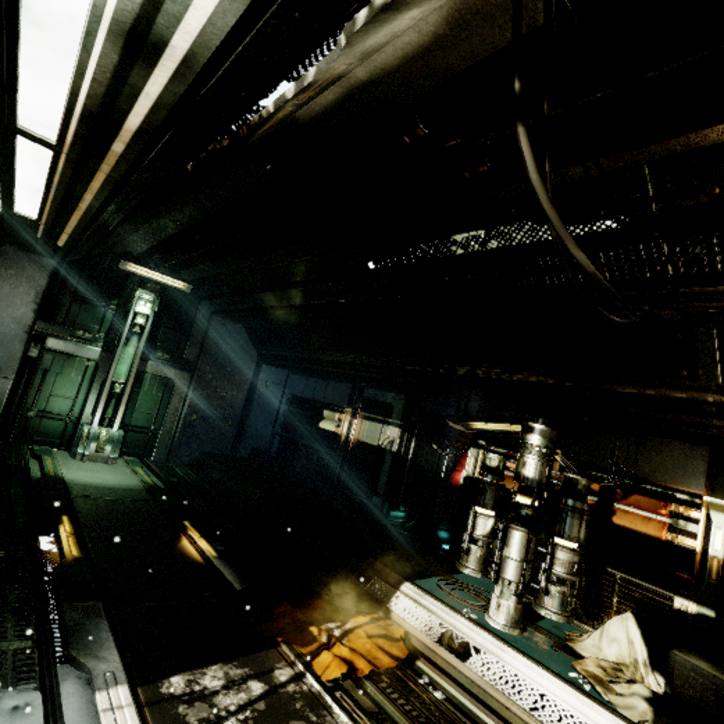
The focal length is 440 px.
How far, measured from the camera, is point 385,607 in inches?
228

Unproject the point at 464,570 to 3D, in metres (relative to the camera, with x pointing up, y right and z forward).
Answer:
(-2.62, 1.29, 5.68)

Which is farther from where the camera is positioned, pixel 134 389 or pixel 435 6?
pixel 134 389

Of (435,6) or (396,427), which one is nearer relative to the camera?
(435,6)

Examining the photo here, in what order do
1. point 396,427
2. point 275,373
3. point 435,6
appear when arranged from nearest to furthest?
1. point 435,6
2. point 396,427
3. point 275,373

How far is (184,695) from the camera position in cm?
354

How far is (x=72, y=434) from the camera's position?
1027 cm

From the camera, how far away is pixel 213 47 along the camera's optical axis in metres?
2.24

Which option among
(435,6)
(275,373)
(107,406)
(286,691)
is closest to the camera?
(435,6)

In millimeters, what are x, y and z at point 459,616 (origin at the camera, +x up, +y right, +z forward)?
(-2982, 1141, 5314)

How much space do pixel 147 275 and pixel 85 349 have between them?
2.20 meters

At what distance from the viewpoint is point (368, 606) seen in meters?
5.89

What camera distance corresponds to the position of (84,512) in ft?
22.3

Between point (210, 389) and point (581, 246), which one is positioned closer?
point (581, 246)

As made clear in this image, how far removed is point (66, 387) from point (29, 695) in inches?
334

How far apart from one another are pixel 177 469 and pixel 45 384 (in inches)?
138

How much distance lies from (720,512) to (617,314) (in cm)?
274

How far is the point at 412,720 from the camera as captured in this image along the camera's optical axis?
388 cm

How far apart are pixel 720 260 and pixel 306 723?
4765mm

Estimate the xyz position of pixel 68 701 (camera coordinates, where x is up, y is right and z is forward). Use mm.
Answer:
(-2366, -2050, 3183)

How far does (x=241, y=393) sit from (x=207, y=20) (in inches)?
443

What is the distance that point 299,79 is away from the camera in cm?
307

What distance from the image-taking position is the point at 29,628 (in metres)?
3.82
